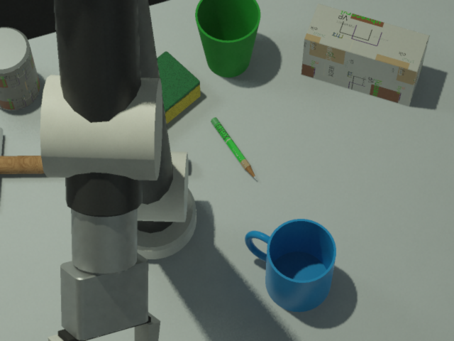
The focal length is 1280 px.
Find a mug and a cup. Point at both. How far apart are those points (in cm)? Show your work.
Mug: pixel (296, 261), depth: about 171.3 cm
Cup: pixel (228, 28), depth: about 184.6 cm
Offset across the image: about 33.9 cm
Depth offset = 184.6 - 171.3 = 13.3 cm
Distance = sqrt(offset across the image^2 + depth offset^2) = sqrt(33.9^2 + 13.3^2) = 36.4 cm
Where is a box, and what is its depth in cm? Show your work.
Pixel: (363, 54)
Edge pixels: (305, 37), (420, 71)
Size in pixels = sqrt((420 - 305)^2 + (71 - 37)^2) = 120 px
Physical size: about 16.4 cm
Depth = focal length * physical size / size in pixels = 1280 * 16.4 / 120 = 174.9 cm
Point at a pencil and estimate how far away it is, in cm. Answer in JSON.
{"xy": [233, 146], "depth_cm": 178.5}
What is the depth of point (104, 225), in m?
1.133
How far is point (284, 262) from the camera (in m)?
1.712
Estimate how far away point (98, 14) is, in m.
1.028
